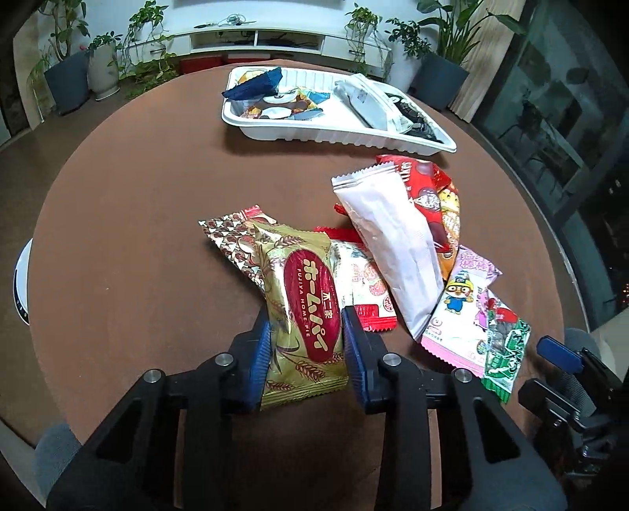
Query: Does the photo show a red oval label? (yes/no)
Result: Yes.
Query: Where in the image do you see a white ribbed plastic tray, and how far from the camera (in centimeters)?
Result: (334, 134), 23 cm
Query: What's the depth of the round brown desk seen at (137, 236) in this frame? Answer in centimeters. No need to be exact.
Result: 16
